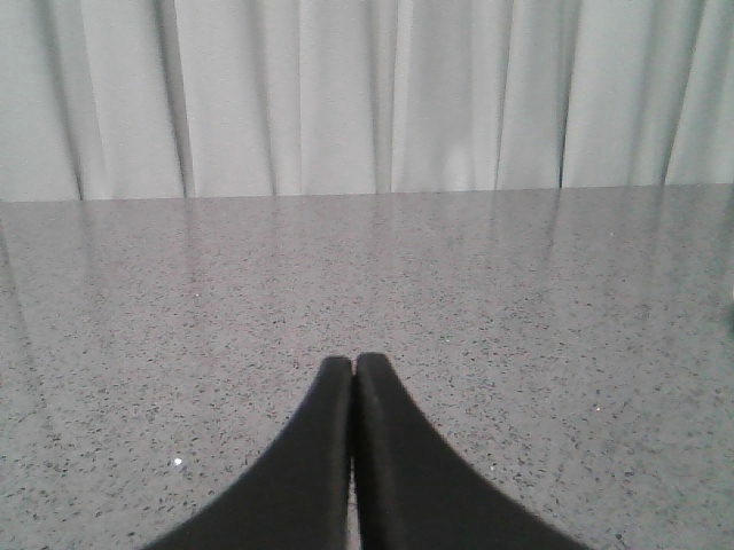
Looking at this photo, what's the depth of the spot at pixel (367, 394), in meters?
Roughly 0.097 m.
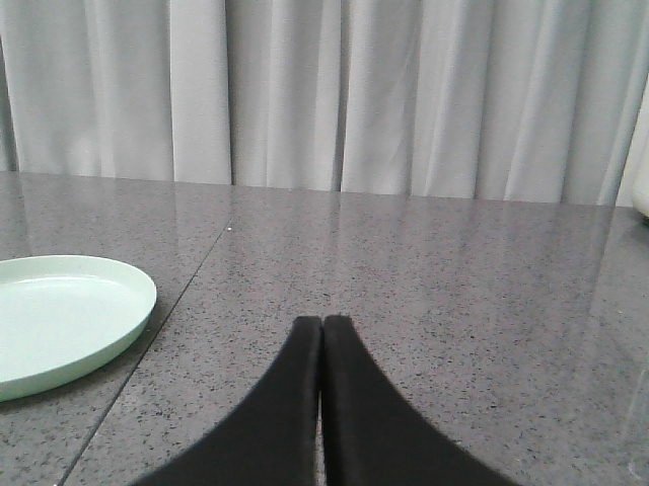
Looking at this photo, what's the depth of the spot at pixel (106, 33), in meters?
Roughly 0.705 m.
